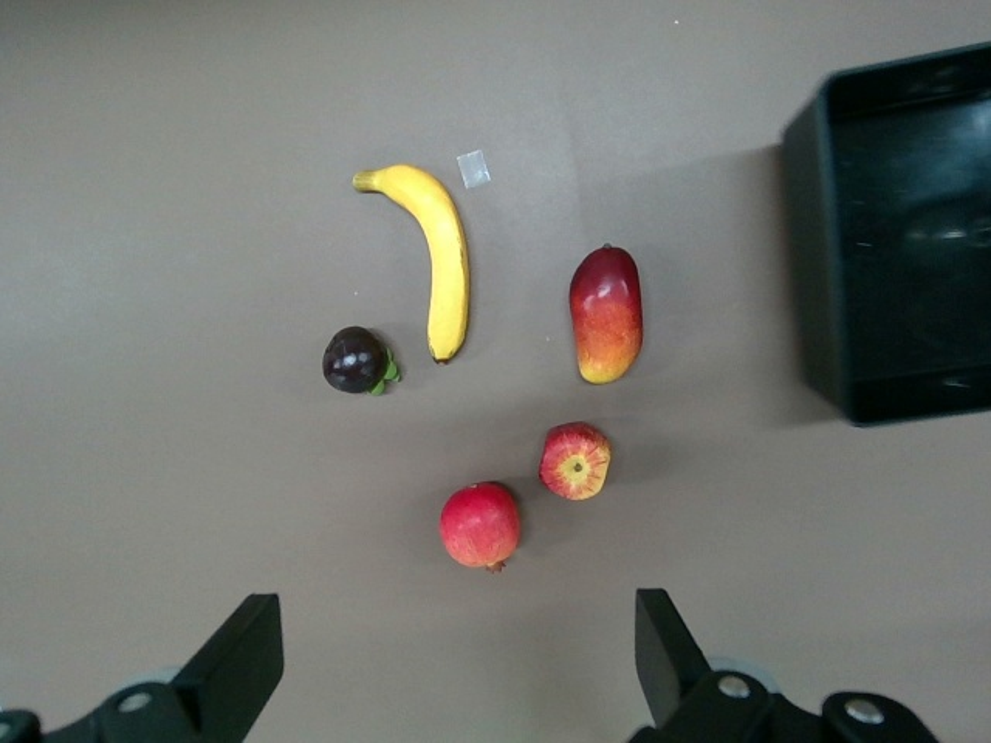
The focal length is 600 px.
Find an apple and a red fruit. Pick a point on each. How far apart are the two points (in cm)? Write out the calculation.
Apple: pixel (576, 457), depth ≈ 53.6 cm
Red fruit: pixel (480, 517), depth ≈ 55.4 cm
Offset across the image ≈ 10.4 cm
Depth offset = 55.4 - 53.6 = 1.8 cm
Distance = √(offset across the image² + depth offset²) = √(10.4² + 1.8²) = 10.6 cm
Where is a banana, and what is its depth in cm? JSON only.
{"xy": [411, 186], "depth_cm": 53.2}
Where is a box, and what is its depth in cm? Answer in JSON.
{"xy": [886, 154], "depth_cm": 51.8}
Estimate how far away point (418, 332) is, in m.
0.584
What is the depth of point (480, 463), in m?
0.605
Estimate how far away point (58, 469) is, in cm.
64.2
